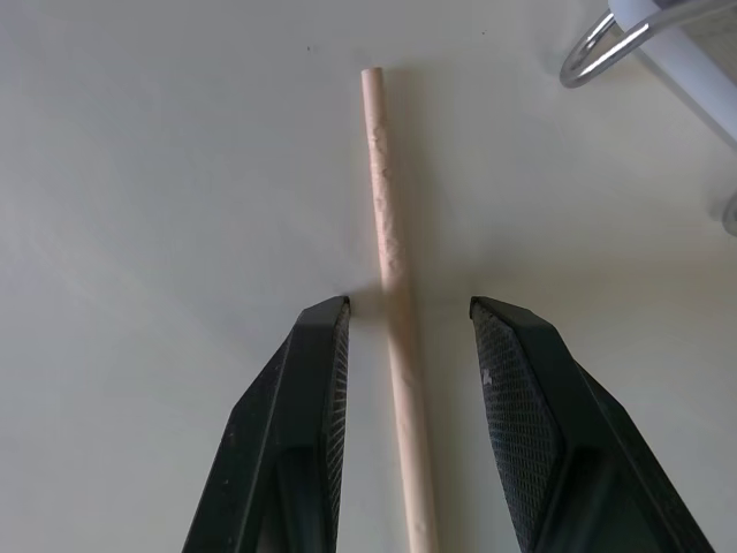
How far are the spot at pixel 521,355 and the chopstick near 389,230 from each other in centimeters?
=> 4.2 centimetres.
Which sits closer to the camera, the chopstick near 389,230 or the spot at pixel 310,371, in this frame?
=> The spot at pixel 310,371.
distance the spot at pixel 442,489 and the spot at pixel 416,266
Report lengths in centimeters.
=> 5.2 centimetres.
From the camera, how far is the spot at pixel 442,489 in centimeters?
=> 10.5 centimetres.
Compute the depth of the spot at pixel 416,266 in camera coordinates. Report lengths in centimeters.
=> 10.3 centimetres.
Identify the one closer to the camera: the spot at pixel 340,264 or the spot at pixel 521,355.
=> The spot at pixel 521,355.
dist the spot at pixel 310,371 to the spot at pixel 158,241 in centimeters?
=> 5.2 centimetres.
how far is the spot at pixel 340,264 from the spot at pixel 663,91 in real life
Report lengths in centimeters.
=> 8.4 centimetres.
